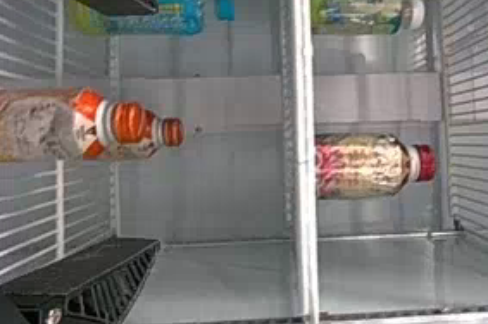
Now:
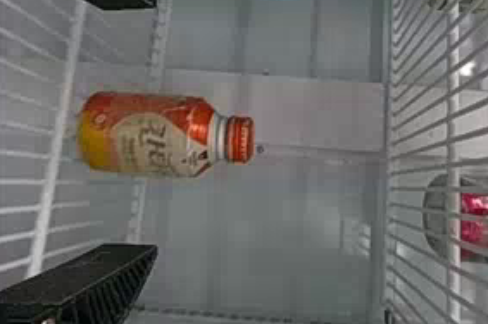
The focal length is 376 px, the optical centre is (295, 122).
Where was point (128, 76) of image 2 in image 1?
[95, 89]
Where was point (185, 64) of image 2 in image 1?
[136, 74]
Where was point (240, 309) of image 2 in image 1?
[196, 238]
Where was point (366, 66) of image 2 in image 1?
[268, 62]
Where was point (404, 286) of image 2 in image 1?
hidden
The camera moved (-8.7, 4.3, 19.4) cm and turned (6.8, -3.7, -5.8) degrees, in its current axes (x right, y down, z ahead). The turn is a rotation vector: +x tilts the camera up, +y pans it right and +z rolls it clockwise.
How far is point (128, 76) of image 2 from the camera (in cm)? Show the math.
In image 1: (95, 89)
Lens distortion: small
With the camera's turn undone = (95, 89) rotated by (-6.8, 3.7, 5.8) degrees = (128, 116)
Disparity in y = 116 - 76 = 40 px
Pixels from centre = 116 - 122 = -6 px
Depth = (focal length · move down - pixels from centre · move ahead) / disparity = (376 · 4.3 - (-6) · 19.4) / 40 = (1616.8 - (-116.4)) / 40 = 1733.2 / 40 = 43.3 cm
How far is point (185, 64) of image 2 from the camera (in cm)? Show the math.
In image 1: (136, 74)
Lens distortion: small
With the camera's turn undone = (136, 74) rotated by (-6.8, 3.7, 5.8) degrees = (169, 105)
Disparity in y = 105 - 64 = 41 px
Pixels from centre = 105 - 122 = -17 px
Depth = (focal length · move down - pixels from centre · move ahead) / disparity = (376 · 4.3 - (-17) · 19.4) / 41 = (1616.8 - (-329.8)) / 41 = 1946.6 / 41 = 47.5 cm
